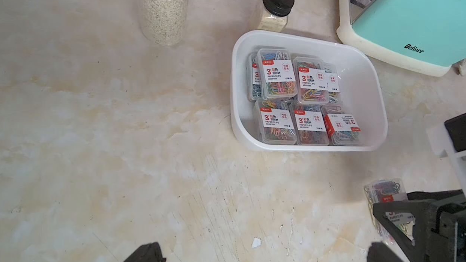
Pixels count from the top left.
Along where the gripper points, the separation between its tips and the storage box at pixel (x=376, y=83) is 32.7 cm.
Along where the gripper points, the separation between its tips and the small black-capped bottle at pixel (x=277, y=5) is 29.6 cm.
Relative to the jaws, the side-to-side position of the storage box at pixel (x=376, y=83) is 19.2 cm right.
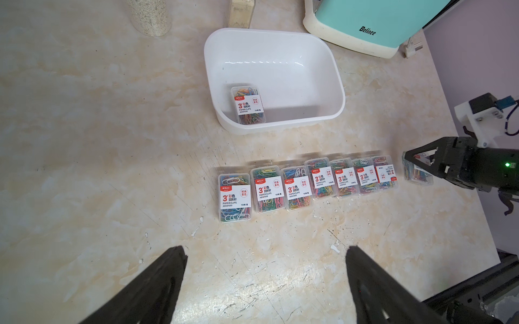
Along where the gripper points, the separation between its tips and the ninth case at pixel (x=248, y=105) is 25.3 cm.
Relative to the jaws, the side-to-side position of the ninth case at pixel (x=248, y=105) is 2.0 cm left.
